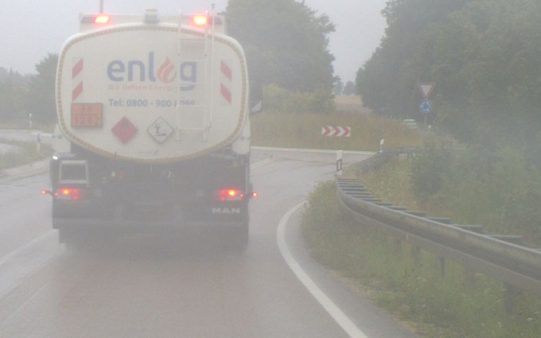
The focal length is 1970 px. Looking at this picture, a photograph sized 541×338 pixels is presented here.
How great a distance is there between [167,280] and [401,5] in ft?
14.3

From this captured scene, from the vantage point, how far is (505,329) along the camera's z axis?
14760mm

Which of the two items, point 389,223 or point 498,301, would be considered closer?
point 498,301

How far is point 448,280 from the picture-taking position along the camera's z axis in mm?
19474

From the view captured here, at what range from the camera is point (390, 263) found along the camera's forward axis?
22.9m

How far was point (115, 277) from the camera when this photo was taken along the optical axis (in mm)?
23917

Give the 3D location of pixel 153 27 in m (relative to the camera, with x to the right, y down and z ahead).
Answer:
(-1.43, -1.71, 23.95)

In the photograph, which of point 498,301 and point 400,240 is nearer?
point 498,301

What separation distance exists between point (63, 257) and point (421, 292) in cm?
571

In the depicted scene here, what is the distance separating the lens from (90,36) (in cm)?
2406

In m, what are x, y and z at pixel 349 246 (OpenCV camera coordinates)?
(0.96, 0.94, 24.03)

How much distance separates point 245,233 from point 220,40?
7.73 ft

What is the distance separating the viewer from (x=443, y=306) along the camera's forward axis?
55.0 feet

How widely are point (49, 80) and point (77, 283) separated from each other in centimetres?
248

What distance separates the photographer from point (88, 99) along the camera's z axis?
2401cm

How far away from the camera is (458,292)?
17632 mm

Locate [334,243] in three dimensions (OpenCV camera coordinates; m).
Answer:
(0.85, 0.98, 26.37)

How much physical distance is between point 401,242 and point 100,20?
4.65 meters

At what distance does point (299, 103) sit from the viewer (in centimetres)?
2400

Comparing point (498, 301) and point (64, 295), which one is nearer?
point (498, 301)

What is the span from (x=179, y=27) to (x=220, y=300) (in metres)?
3.34
